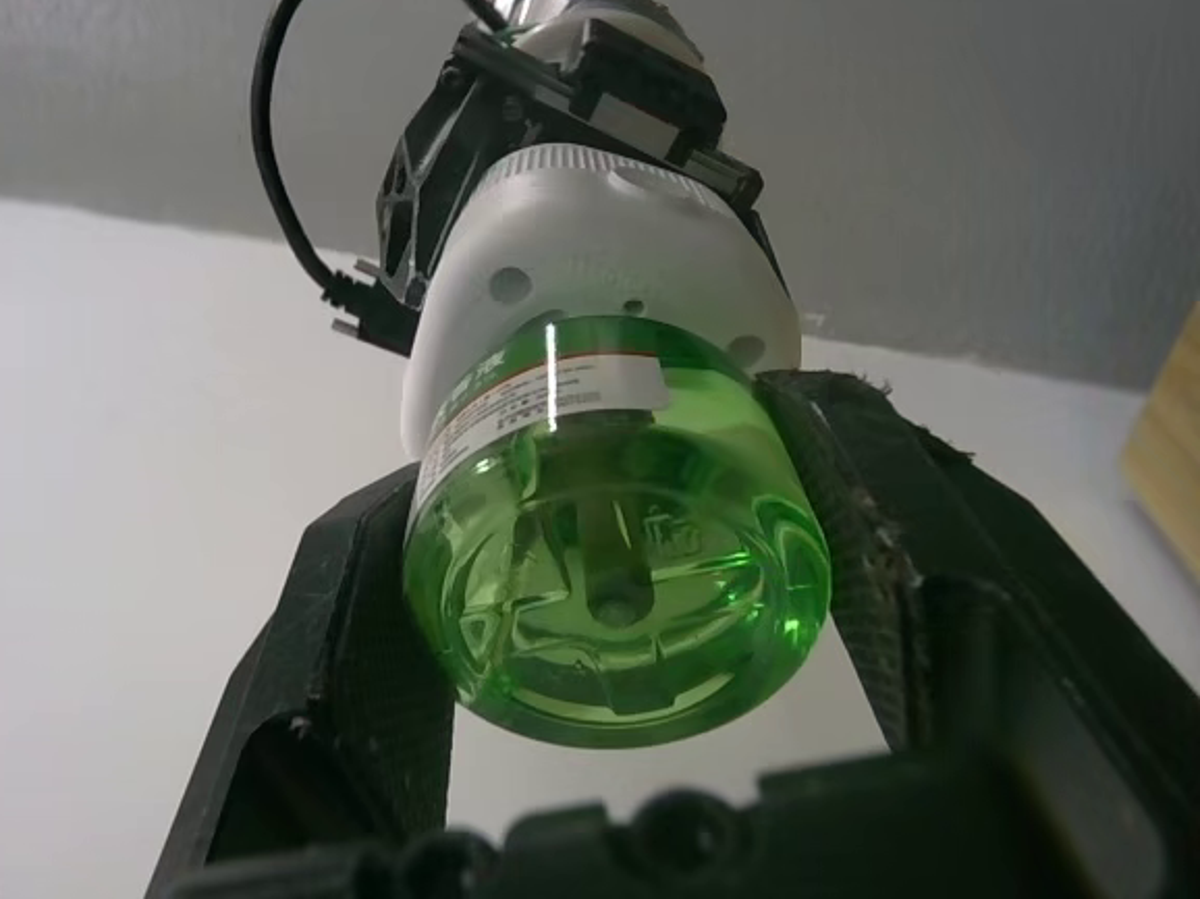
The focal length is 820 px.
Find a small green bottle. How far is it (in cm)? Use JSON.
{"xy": [615, 571], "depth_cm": 8.1}
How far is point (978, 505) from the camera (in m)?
0.068
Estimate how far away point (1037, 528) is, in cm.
6.6
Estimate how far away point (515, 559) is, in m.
0.079
